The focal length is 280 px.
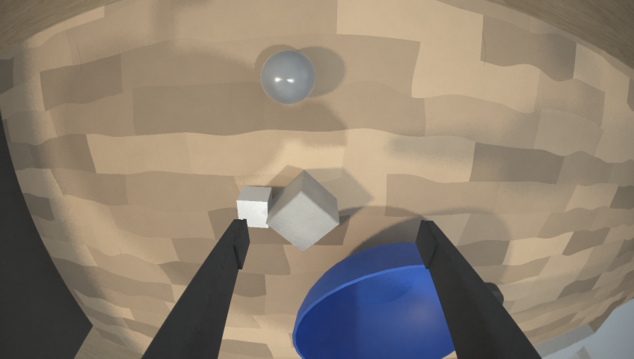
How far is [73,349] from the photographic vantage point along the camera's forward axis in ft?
1.198

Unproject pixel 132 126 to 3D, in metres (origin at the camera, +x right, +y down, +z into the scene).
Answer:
(-0.175, -0.050, 0.224)

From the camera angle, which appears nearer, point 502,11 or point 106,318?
point 502,11

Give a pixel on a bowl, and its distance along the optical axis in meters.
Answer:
[374, 310], 0.315 meters

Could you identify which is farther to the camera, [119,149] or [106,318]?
[106,318]

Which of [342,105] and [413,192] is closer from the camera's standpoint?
[342,105]

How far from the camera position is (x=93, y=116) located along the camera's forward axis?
0.713 ft

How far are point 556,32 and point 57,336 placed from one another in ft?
2.982

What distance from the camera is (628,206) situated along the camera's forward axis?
266mm

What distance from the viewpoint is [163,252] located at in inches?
11.34

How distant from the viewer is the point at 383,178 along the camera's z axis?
24.6 centimetres

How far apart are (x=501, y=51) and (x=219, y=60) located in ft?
0.793

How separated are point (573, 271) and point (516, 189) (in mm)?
277

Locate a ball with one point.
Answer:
(288, 77)

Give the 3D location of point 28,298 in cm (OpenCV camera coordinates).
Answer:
(-52.7, 21.7, 28.2)

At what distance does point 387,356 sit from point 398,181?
220 millimetres

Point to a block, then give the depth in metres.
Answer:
(254, 205), 0.228 metres

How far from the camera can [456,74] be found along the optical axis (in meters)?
0.204

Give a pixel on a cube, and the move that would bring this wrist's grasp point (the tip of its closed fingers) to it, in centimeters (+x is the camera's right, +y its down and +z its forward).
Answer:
(303, 212), offset (-1.9, -0.1, 7.9)

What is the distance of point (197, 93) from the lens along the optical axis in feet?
0.699

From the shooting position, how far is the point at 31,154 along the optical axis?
23.3 centimetres
